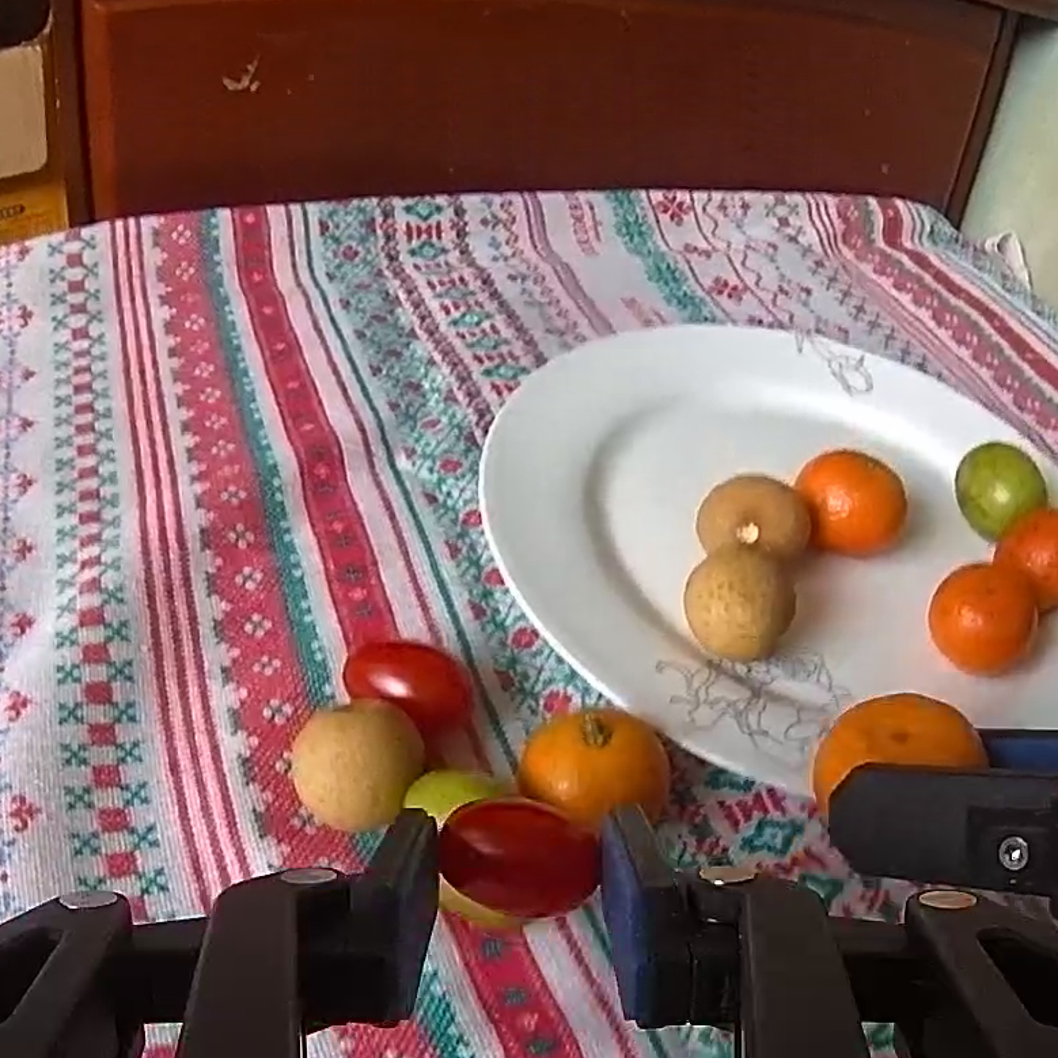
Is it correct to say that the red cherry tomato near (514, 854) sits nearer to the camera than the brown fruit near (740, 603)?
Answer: yes
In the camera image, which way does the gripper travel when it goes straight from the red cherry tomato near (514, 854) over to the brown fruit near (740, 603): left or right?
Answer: right
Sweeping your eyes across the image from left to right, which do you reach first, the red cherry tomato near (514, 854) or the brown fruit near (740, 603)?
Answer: the red cherry tomato
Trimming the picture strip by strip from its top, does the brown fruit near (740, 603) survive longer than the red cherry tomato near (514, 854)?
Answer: no
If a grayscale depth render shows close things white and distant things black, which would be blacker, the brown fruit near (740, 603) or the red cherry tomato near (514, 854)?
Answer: the brown fruit
